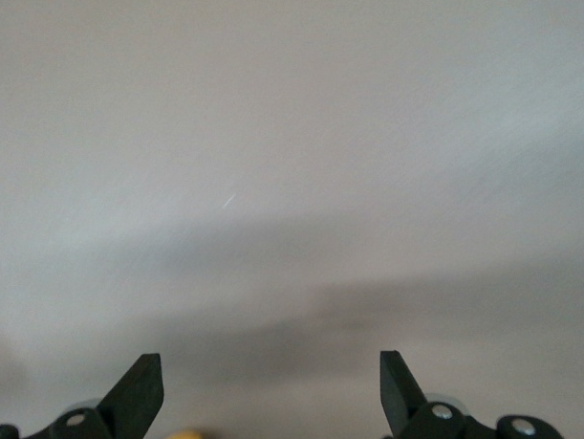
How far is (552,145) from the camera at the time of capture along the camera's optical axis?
0.210 meters

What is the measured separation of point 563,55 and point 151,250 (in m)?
0.283

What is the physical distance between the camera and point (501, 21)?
0.690ft

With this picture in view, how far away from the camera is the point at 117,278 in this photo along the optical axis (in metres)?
0.270

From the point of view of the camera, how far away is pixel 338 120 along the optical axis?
0.763ft

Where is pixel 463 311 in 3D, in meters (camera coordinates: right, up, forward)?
(0.106, -0.057, 0.227)

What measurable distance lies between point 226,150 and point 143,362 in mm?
148

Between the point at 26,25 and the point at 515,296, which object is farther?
the point at 26,25

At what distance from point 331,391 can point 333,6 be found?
248 millimetres

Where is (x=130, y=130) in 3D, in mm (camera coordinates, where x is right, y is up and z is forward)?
(-113, 62, 259)

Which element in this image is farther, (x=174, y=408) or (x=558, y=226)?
(x=174, y=408)

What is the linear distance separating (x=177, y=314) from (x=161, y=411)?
0.254ft

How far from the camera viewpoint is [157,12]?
248 mm

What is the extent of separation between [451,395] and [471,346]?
34 mm

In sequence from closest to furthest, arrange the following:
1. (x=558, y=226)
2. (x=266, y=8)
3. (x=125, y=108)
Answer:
1. (x=558, y=226)
2. (x=266, y=8)
3. (x=125, y=108)

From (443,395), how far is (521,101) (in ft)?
0.606

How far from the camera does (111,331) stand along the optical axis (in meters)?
0.274

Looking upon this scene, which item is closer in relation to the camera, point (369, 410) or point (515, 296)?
point (515, 296)

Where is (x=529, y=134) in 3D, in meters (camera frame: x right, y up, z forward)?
(0.138, 0.049, 0.212)

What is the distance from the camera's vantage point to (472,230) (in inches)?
8.74

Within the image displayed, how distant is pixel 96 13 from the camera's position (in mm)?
257

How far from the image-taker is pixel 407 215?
0.751 ft

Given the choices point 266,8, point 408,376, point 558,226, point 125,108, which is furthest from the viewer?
point 125,108
